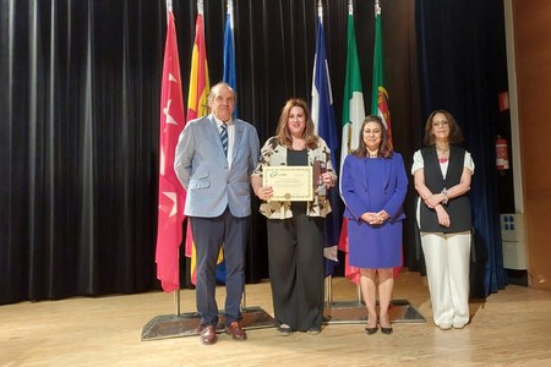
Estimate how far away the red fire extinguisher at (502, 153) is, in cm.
435.9
